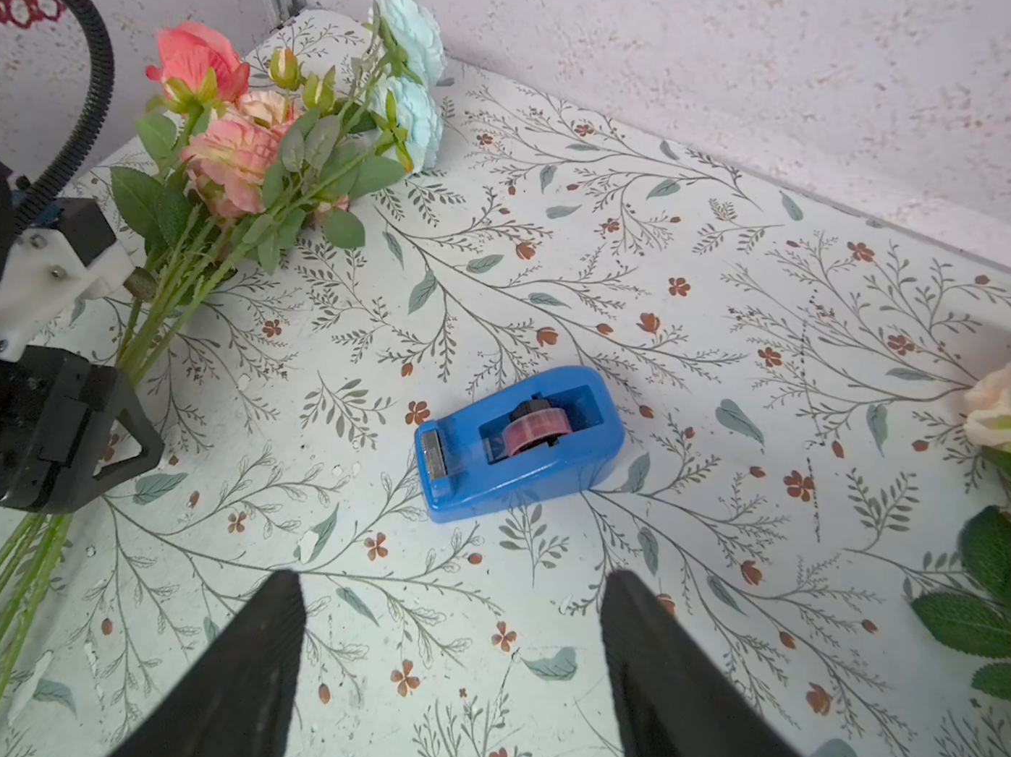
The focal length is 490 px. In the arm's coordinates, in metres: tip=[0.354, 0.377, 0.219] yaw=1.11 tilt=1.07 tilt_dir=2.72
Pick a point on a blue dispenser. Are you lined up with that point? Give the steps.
Blue dispenser: pixel (517, 443)
Going straight down, the gripper lands at: (482, 652)
Error right in the picture ≈ 0.022 m
Error up in the picture ≈ 0.088 m
Picture right, in the arm's axes = (cos(yaw), sin(yaw)) = (cos(1.11), sin(1.11)) = (0.445, 0.896)
Picture up, in the arm's axes = (-sin(yaw), cos(yaw)) = (-0.896, 0.445)
Move = error right * picture right + error up * picture up = 0.022 * (0.445, 0.896) + 0.088 * (-0.896, 0.445) = (-0.069, 0.059) m
New position = tip + move = (0.354, 0.377) + (-0.069, 0.059) = (0.285, 0.436) m
Distance to move = sqrt((-0.069)^2 + 0.059^2) = 0.091 m
Lined up (within 0.02 m)? 0.091 >= 0.02, so no
